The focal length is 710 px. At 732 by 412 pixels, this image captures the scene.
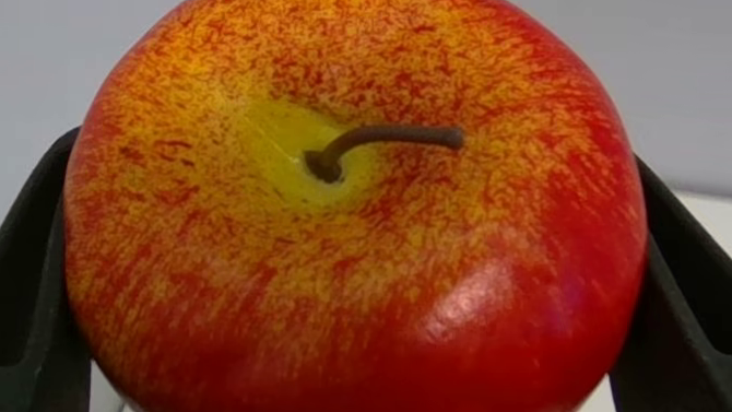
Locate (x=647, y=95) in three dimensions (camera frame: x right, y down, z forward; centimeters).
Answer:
(16.3, -6.5, 43.0)

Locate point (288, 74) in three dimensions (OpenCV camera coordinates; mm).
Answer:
(-9, -16, 83)

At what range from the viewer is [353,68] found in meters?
0.083

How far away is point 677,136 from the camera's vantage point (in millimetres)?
449

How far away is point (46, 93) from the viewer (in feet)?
1.060

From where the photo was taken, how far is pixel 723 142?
44.6cm

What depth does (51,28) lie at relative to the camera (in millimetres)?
317

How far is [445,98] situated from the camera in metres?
0.081

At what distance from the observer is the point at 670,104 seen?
432 millimetres

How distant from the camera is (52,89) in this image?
32.6cm

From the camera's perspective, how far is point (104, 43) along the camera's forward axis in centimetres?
36.1

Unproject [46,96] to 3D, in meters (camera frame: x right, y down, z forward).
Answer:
(-0.155, -0.053, 0.323)
